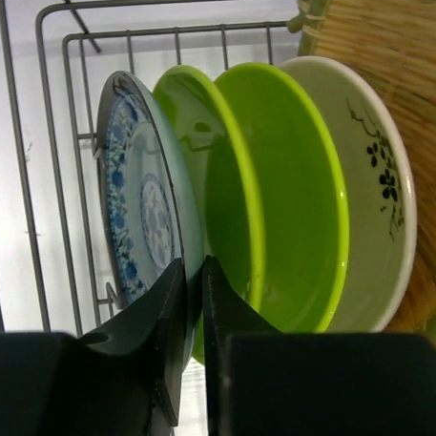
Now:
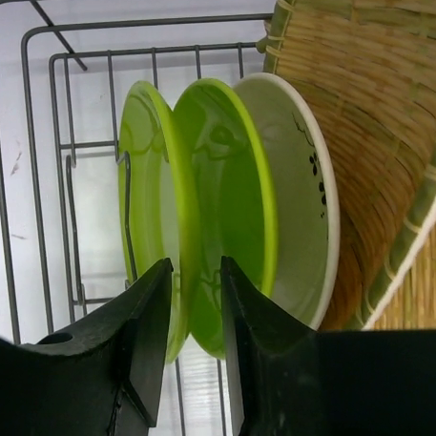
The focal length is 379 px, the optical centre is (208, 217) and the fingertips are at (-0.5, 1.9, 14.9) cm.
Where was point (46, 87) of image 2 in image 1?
[59, 70]
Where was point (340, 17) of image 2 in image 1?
out of view
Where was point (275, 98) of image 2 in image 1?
[327, 83]
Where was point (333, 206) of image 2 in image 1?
[411, 203]
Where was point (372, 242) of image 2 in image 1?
out of view
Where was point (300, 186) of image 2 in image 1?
[353, 177]
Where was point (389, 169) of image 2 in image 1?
out of view
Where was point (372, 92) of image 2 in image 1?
[435, 77]
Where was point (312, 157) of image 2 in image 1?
[371, 148]
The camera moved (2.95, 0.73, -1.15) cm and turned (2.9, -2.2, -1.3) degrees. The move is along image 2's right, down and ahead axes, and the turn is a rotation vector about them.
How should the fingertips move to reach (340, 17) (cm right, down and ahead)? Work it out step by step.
Match in image 1: out of view, so can't triangulate
Estimated depth ≈ 17.8 cm
Right of the camera = (x - centre x) · depth / focal length = (340 - 208) · 17.8 / 379 = 6.2 cm
Down from the camera = (y - centre y) · depth / focal length = (17 - 217) · 17.8 / 379 = -9.4 cm
From the fingertips = (right, down, depth) - fingertips = (6.2, -9.4, 17.8) - (-0.5, 1.9, 14.9) = (6.7, -11.3, 2.9) cm
If I closed now, would that point be between the fingertips? no
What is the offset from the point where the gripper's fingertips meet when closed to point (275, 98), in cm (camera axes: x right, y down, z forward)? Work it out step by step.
Match in image 1: (327, 83)
Lens distortion: small
Corrected for the turn = (327, 83) rotated by (-2.9, 2.2, 1.3) degrees = (344, 106)
Shift in x = 344 - 275 = 69 px
Pixels from centre = 344 - 208 = 136 px
Depth = (focal length · move right - pixels from centre · move ahead) / shift = (379 · 2.95 - 136 · (-1.15)) / 69 = (1118.05 - (-156.4)) / 69 = 1274.45 / 69 = 18.5 cm
Right of the camera = (x - centre x) · depth / focal length = (275 - 208) · 18.5 / 379 = 3.3 cm
Down from the camera = (y - centre y) · depth / focal length = (98 - 217) · 18.5 / 379 = -5.8 cm
From the fingertips = (right, down, depth) - fingertips = (3.3, -5.8, 18.5) - (-0.5, 1.9, 14.9) = (3.8, -7.7, 3.6) cm
If I closed now, would that point be between the fingertips? no
